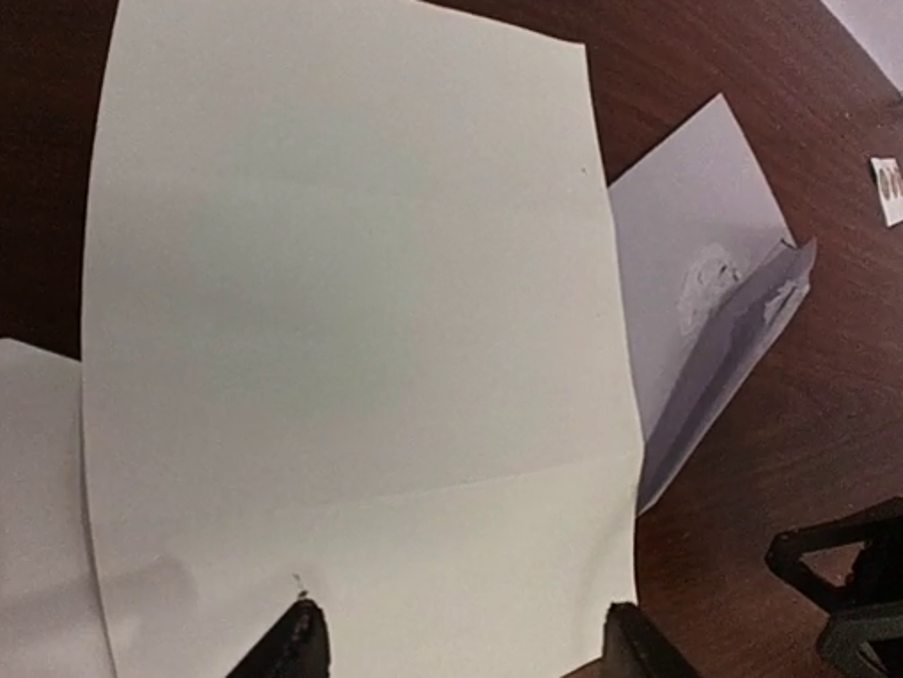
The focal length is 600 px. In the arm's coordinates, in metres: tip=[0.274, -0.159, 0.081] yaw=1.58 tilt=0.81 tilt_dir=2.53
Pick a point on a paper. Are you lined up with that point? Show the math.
Paper: pixel (355, 327)
Spot straight below the gripper: (323, 558)
Gap right in the picture ≈ 0.008 m
Gap up in the picture ≈ 0.067 m
Picture right, in the arm's axes = (cos(yaw), sin(yaw)) = (cos(1.58), sin(1.58)) = (-0.009, 1.000)
Picture up, in the arm's axes = (-sin(yaw), cos(yaw)) = (-1.000, -0.009)
Move = gap right × picture right + gap up × picture up = 0.008 × (-0.009, 1.000) + 0.067 × (-1.000, -0.009) = (-0.067, 0.007) m
New position = tip + move = (0.274, -0.159) + (-0.067, 0.007) = (0.207, -0.152) m
Distance to move = √((-0.067)² + 0.007²) = 0.067 m
Lined up (within 0.02 m)? 0.067 ≥ 0.02, so no
